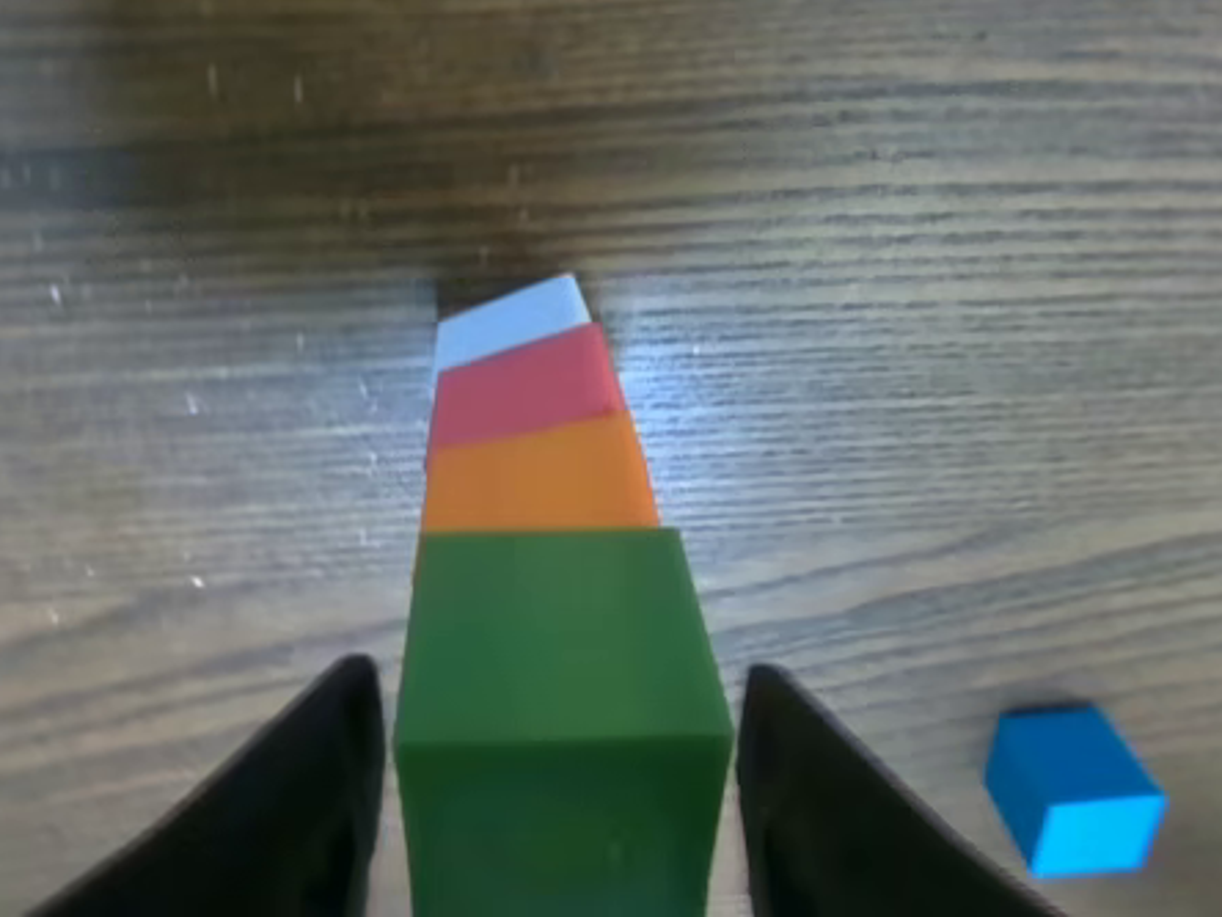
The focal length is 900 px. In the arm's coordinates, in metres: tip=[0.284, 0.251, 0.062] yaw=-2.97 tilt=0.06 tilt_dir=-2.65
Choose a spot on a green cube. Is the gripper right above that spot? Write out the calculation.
Green cube: at (560, 640)
Spot straight below the gripper: (557, 708)
Offset right in the image ≈ -0.001 m
Offset up in the image ≈ 0.020 m
Image right, in the arm's axes = (cos(yaw), sin(yaw)) = (cos(-2.97), sin(-2.97)) = (-0.985, -0.171)
Image up, in the arm's axes = (-sin(yaw), cos(yaw)) = (0.171, -0.985)
Move = offset right · image right + offset up · image up = -0.001 · (-0.985, -0.171) + 0.020 · (0.171, -0.985) = (0.004, -0.020) m
Target = tip + move = (0.284, 0.251) + (0.004, -0.020) = (0.288, 0.231) m
Length of the move = √(0.004² + (-0.020)²) = 0.02040 m
Lined up (within 0.02 m)? 0.02040 ≥ 0.02, so no
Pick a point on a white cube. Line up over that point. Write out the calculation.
White cube: at (510, 318)
Spot straight below the gripper: (557, 708)
Offset right in the image ≈ -0.005 m
Offset up in the image ≈ 0.021 m
Image right, in the arm's axes = (cos(yaw), sin(yaw)) = (cos(-2.97), sin(-2.97)) = (-0.985, -0.171)
Image up, in the arm's axes = (-sin(yaw), cos(yaw)) = (0.171, -0.985)
Move = offset right · image right + offset up · image up = -0.005 · (-0.985, -0.171) + 0.021 · (0.171, -0.985) = (0.009, -0.020) m
Target = tip + move = (0.284, 0.251) + (0.009, -0.020) = (0.293, 0.231) m
Length of the move = √(0.009² + (-0.020)²) = 0.022 m
Lined up already (within 0.02 m)? 0.022 ≥ 0.02, so no
